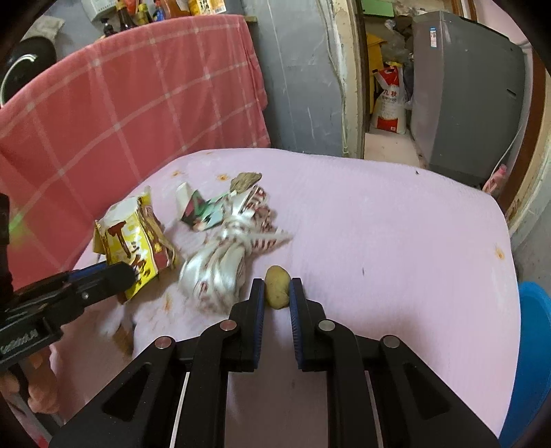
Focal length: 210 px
> closer one? the brownish scrap @ (245,179) / point (332,233)
point (332,233)
